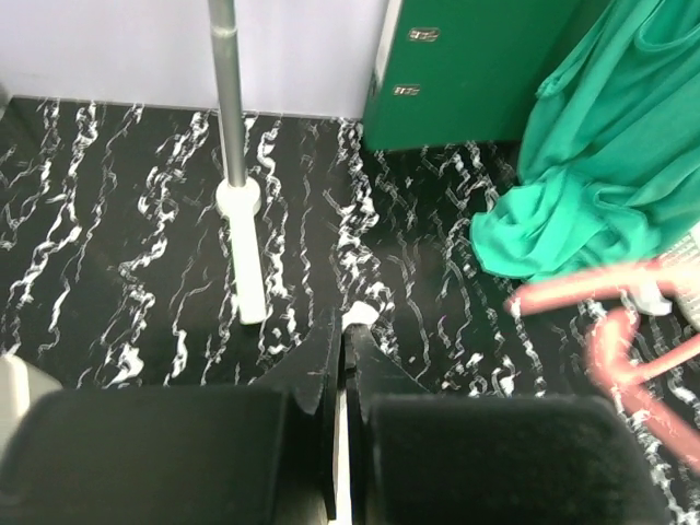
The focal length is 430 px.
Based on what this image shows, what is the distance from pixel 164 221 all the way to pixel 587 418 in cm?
59.7

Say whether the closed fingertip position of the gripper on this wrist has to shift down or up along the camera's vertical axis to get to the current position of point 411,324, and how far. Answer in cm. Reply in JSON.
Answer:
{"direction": "down", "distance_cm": 5.4}

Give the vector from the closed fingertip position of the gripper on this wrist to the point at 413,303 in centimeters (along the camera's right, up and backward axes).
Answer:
(8.3, -2.9, -40.8)

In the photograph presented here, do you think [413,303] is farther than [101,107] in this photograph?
No

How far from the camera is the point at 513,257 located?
579 millimetres

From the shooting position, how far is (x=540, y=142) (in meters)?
0.631

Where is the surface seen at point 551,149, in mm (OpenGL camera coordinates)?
(291, 171, -616)

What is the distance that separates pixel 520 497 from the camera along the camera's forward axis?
0.096 ft

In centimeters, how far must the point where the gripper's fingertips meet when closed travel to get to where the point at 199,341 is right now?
38.9

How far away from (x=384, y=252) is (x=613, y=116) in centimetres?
35.1

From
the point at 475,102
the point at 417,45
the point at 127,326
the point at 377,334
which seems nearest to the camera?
the point at 377,334

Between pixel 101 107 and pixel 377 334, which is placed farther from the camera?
pixel 101 107

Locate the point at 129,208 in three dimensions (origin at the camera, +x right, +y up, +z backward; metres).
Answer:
(-0.296, 0.078, -0.565)

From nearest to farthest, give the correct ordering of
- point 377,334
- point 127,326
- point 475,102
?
1. point 377,334
2. point 127,326
3. point 475,102

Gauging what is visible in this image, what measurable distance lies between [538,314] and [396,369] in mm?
543

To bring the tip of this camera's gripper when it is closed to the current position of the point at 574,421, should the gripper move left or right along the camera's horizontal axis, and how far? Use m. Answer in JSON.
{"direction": "right", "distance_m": 0.019}

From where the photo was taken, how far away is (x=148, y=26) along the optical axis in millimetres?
554

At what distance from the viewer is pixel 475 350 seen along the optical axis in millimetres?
537

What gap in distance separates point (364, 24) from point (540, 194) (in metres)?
0.342

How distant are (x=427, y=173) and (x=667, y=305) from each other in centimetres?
38.9

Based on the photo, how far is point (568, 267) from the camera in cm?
59.8

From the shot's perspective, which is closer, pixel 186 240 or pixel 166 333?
pixel 166 333

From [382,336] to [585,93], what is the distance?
561 mm

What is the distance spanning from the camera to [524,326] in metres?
0.564

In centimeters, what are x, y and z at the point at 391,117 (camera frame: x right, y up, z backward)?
(5.8, 22.0, -62.8)

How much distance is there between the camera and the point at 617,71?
0.507 meters

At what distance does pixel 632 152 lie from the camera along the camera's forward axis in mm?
534
